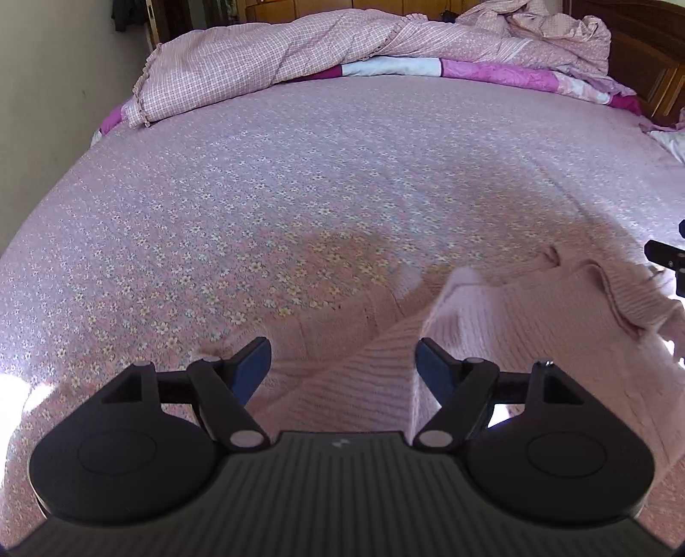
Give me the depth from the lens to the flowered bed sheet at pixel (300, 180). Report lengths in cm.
Estimated at 38.8 centimetres.

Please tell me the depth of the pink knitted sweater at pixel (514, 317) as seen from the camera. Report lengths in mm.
Approximately 234 millimetres.

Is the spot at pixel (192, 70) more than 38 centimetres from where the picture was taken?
Yes.

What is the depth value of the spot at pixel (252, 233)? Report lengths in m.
Somewhere near 0.321 metres.

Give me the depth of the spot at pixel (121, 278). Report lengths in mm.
Estimated at 289 millimetres.

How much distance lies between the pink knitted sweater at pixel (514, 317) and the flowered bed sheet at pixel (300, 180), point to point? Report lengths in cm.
It comes to 29.0 centimetres.

